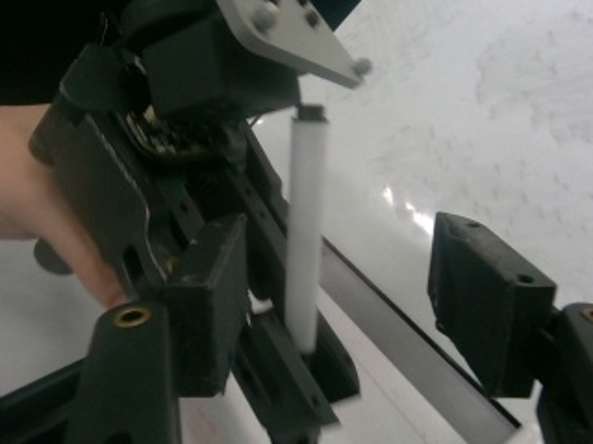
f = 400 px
Between the spot at pixel x=525, y=191 and the spot at pixel x=297, y=58, the one more in the foreground is the spot at pixel x=297, y=58.
Between the spot at pixel x=501, y=322 and the spot at pixel x=460, y=213, the one more in the foreground is the spot at pixel x=501, y=322.
Between the spot at pixel x=547, y=197 and the spot at pixel x=84, y=393, the one more in the foreground is the spot at pixel x=84, y=393.
From the lens, the spot at pixel x=582, y=49 is about 22.8 cm away.
In the real scene, the spot at pixel x=547, y=197 and the spot at pixel x=460, y=213 are separated by 4.4 cm, point to point.
